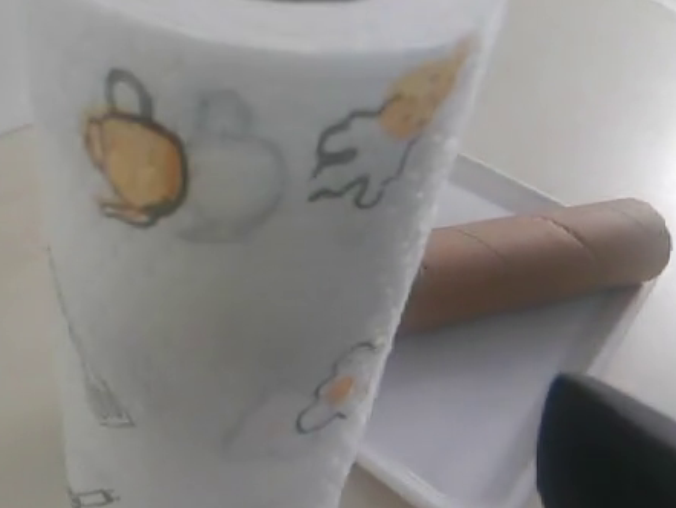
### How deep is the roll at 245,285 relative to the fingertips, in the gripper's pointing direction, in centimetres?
1.0

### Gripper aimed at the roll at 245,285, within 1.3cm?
No

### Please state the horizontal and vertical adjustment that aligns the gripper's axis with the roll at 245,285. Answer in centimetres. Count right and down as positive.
(-0.1, -2.7)

